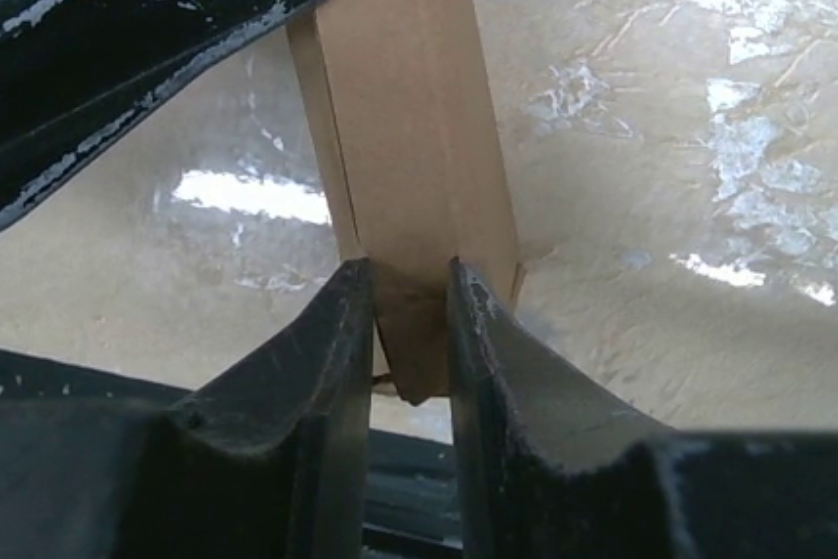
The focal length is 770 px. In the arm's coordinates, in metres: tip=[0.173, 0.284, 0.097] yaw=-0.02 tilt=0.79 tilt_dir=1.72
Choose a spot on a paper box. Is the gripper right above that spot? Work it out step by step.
Paper box: pixel (393, 40)
Where the gripper would land: (414, 275)
Gap right in the image ≈ -0.003 m
Gap up in the image ≈ 0.046 m
Image right, in the arm's axes = (cos(yaw), sin(yaw)) = (cos(-0.02), sin(-0.02)) = (1.000, -0.020)
Image up, in the arm's axes = (-sin(yaw), cos(yaw)) = (0.020, 1.000)
Move = gap right × image right + gap up × image up = -0.003 × (1.000, -0.020) + 0.046 × (0.020, 1.000) = (-0.002, 0.046) m
Target = tip + move = (0.173, 0.284) + (-0.002, 0.046) = (0.171, 0.330) m
Length of the move = √((-0.002)² + 0.046²) = 0.046 m
Lined up (within 0.02 m)? 0.046 ≥ 0.02, so no
